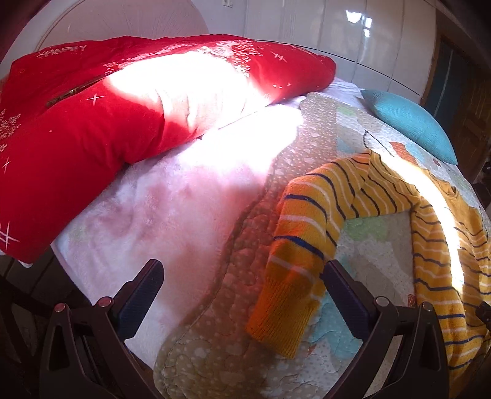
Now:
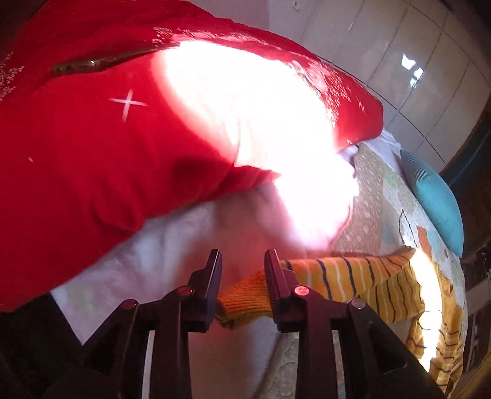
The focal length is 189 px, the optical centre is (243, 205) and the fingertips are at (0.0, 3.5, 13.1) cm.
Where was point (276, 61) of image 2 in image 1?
[188, 52]
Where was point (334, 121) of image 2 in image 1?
[246, 72]
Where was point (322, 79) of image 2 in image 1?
[228, 49]
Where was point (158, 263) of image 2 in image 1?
[131, 196]
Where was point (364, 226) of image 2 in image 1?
[312, 142]
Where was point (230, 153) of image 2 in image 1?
[154, 106]
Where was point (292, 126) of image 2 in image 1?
[203, 84]
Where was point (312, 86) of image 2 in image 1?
[217, 56]
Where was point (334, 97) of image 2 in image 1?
[241, 56]
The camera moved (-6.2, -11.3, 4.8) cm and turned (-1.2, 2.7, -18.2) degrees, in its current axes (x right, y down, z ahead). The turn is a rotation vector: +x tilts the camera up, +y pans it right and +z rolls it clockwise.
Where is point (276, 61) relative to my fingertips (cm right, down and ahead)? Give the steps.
Same point in image 1: (188, 52)
Lens distortion: too large to triangulate
Depth by eye ≈ 18.7 cm
Right of the camera ≈ 4.1 cm
Down from the camera ≈ -18.3 cm
Offset = (right, down, depth) - fingertips = (4.1, -18.3, 18.7) - (0.0, 3.5, 13.1) = (4.1, -21.8, 5.6) cm
If I closed now, would that point be between the fingertips? no
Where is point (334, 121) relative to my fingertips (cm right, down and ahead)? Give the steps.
Same point in image 1: (246, 72)
Lens distortion: too large to triangulate
Depth by eye ≈ 23.0 cm
Right of the camera ≈ 13.1 cm
Down from the camera ≈ -12.1 cm
Offset = (right, down, depth) - fingertips = (13.1, -12.1, 23.0) - (0.0, 3.5, 13.1) = (13.1, -15.6, 9.9) cm
If I closed now, would that point be between the fingertips? no
